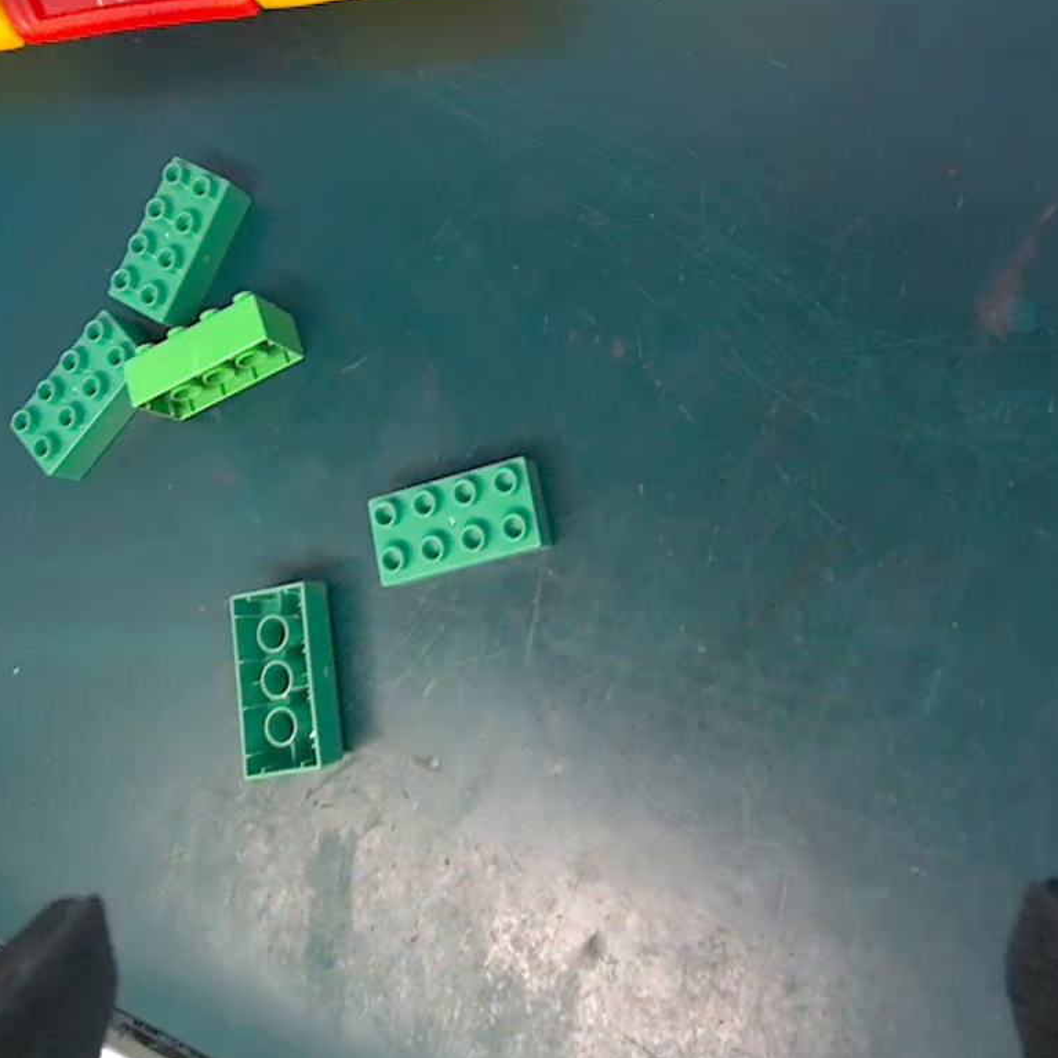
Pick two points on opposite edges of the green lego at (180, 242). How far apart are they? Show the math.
Physical size ~ 6.3 cm
Edge pixels: (144, 315), (214, 174)
Size in the image = sqrt((214 - 144)**2 + (315 - 174)**2) = 157 px
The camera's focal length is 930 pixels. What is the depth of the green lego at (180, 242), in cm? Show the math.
Distance from the camera = focal length * physical size / size in the image = 930 * 6.3 / 157 = 37.3 cm
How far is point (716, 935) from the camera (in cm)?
31.5
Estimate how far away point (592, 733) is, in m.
0.337
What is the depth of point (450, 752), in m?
0.348
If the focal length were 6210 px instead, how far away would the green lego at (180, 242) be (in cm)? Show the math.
Distance from the camera = focal length * physical size / size in the image = 6210 * 6.3 / 157 = 249.2 cm
